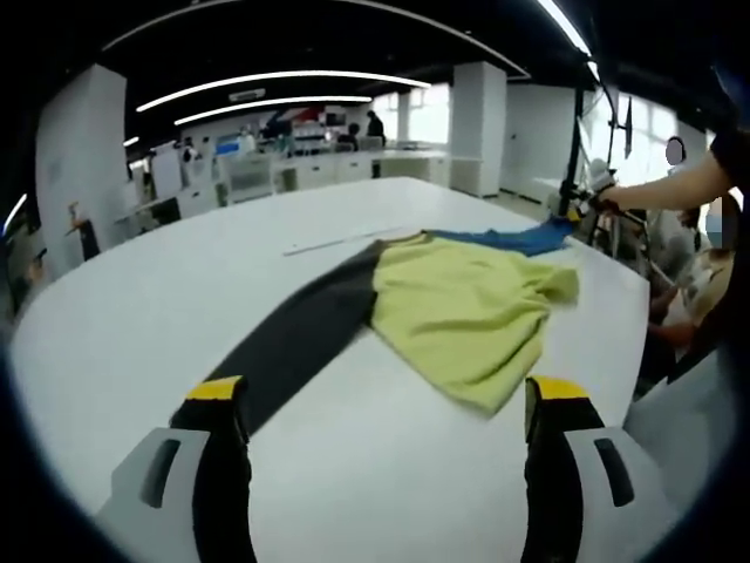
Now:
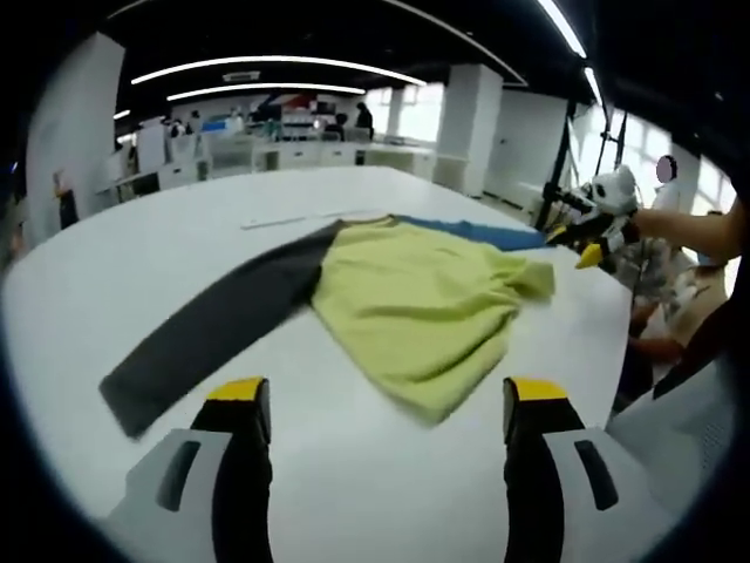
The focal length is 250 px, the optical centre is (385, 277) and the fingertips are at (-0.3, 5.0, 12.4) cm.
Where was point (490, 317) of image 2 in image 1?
[525, 323]
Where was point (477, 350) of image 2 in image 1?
[517, 353]
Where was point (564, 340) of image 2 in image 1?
[590, 338]
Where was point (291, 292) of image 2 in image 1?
[352, 317]
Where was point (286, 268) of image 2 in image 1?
[342, 293]
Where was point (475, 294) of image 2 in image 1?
[511, 304]
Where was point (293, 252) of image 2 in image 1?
[343, 277]
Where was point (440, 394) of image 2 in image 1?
[492, 394]
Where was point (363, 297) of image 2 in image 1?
[416, 315]
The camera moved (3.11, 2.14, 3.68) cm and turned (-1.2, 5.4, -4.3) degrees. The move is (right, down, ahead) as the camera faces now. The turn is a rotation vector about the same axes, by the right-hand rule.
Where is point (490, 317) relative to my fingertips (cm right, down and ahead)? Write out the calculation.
Match in image 1: (525, 323)
Lens distortion: too large to triangulate
Depth ≈ 26.4 cm
Right of the camera ≈ 12.0 cm
Down from the camera ≈ 4.5 cm
Offset = (right, down, depth) - fingertips = (12.0, 4.5, 26.4) - (-0.3, 5.0, 12.4) = (12.3, -0.5, 14.0) cm
Between the fingers? no
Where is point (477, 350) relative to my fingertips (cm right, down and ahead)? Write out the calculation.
Match in image 1: (517, 353)
Lens distortion: too large to triangulate
Depth ≈ 23.1 cm
Right of the camera ≈ 9.3 cm
Down from the camera ≈ 7.3 cm
Offset = (right, down, depth) - fingertips = (9.3, 7.3, 23.1) - (-0.3, 5.0, 12.4) = (9.6, 2.3, 10.7) cm
Between the fingers? no
